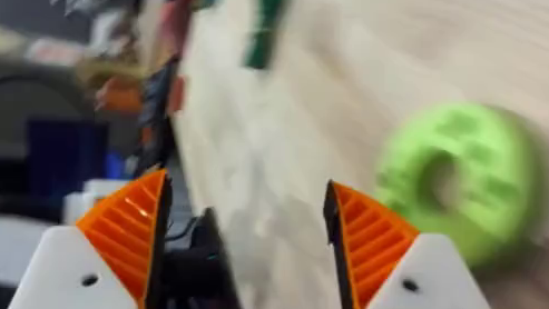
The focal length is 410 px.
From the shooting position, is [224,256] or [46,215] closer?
[46,215]

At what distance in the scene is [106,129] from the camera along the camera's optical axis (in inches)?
75.60

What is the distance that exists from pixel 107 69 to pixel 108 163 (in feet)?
2.25

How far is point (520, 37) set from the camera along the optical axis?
21.1 cm

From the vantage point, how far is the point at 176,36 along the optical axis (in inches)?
39.57

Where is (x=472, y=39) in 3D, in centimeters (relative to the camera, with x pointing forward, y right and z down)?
(23.6, 11.0, -6.4)

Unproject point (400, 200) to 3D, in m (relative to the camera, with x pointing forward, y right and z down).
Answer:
(0.240, 0.072, 0.027)

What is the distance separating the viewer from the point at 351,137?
324mm

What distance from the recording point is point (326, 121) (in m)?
0.36

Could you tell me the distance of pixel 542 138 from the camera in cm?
19.4

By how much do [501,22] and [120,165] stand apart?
1.96m

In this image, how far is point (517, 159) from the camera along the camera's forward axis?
0.18 metres

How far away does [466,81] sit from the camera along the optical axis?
0.24m

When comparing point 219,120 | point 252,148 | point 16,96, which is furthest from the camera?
point 16,96

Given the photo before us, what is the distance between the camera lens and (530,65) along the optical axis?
204mm

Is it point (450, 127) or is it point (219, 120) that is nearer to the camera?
point (450, 127)

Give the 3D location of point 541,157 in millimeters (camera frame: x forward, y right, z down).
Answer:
(190, 119, 1)

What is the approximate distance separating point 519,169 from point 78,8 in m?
4.75

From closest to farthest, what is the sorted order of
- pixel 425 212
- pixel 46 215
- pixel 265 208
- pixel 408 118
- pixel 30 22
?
pixel 425 212 < pixel 408 118 < pixel 46 215 < pixel 265 208 < pixel 30 22

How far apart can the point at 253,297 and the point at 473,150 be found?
32.0 centimetres

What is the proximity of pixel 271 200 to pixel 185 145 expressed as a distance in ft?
1.40

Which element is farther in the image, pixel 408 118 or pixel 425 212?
pixel 408 118

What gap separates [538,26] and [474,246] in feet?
0.36
